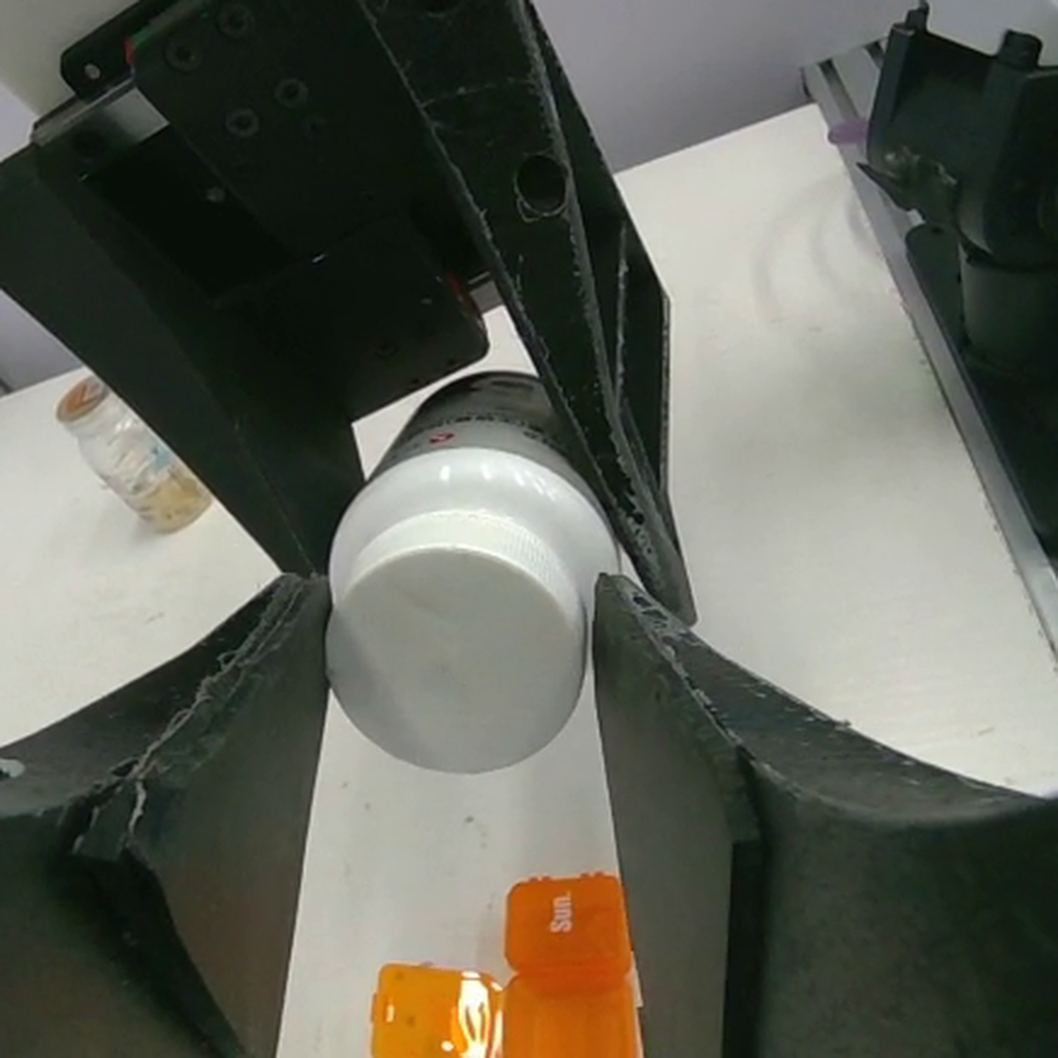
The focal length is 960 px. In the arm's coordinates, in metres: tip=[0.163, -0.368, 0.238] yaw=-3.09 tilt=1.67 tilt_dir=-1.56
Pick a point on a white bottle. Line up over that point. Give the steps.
White bottle: at (471, 554)
Spot straight below the gripper: (766, 1018)
Error right in the image ≈ 0.010 m (measured parallel to the ground, though from here the point appears left of the landing spot)
Error up in the image ≈ -0.008 m (measured parallel to the ground, though from here the point appears above the landing spot)
Image right, in the arm's axes = (cos(yaw), sin(yaw)) = (cos(-3.09), sin(-3.09)) = (-0.999, -0.052)
Image up, in the arm's axes = (-sin(yaw), cos(yaw)) = (0.052, -0.999)
Move = error right × image right + error up × image up = 0.010 × (-0.999, -0.052) + (-0.008) × (0.052, -0.999) = (-0.010, 0.007) m
Target = tip + move = (0.163, -0.368) + (-0.010, 0.007) = (0.153, -0.361) m
Length of the move = √((-0.010)² + 0.007²) = 0.012 m
Lined up to begin with (within 0.02 m)? 0.012 < 0.02, so yes
